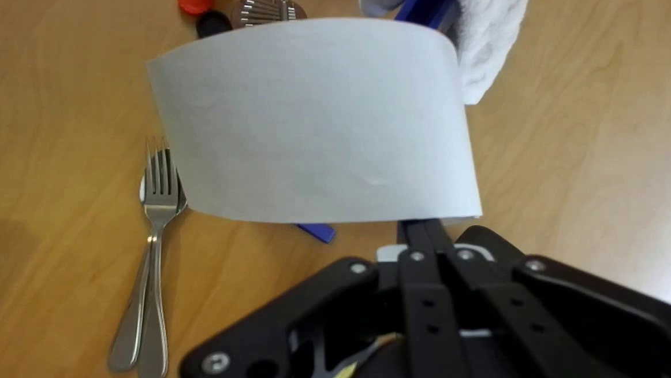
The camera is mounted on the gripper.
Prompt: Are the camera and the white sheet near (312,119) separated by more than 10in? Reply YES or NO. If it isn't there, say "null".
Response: NO.

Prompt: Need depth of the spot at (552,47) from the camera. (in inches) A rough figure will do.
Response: 17in.

